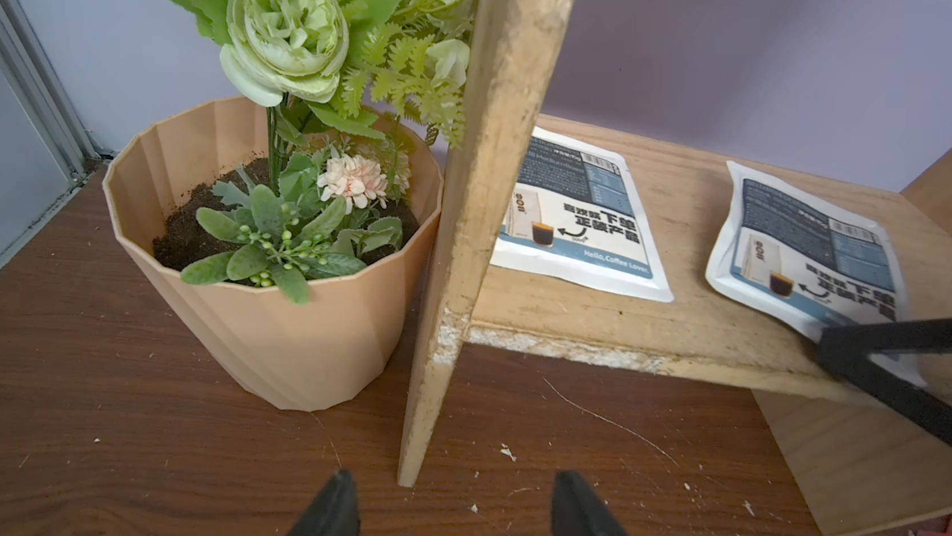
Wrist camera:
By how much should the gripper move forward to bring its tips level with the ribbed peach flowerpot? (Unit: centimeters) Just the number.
13.2
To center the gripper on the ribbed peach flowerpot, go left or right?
left
